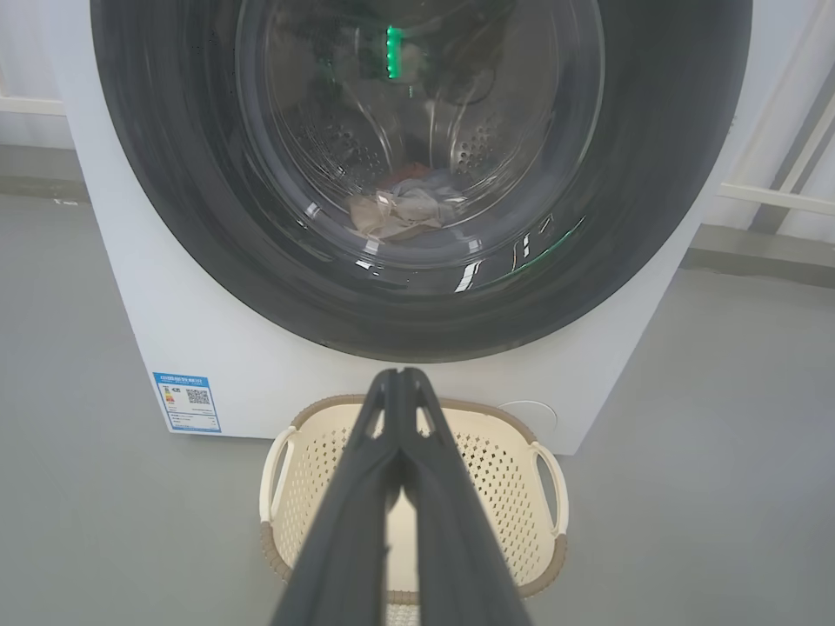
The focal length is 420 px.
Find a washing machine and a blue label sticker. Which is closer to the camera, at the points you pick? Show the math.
Washing machine: at (349, 157), depth ≈ 38.9 cm
Blue label sticker: at (183, 389), depth ≈ 54.4 cm
Compare the depths: 38.9 < 54.4
Closer to the camera: washing machine
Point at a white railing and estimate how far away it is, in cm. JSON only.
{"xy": [20, 105], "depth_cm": 105.3}
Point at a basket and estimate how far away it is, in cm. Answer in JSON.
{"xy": [496, 442], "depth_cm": 54.9}
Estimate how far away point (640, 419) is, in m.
0.768
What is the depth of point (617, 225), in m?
0.375
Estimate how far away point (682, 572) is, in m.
0.542
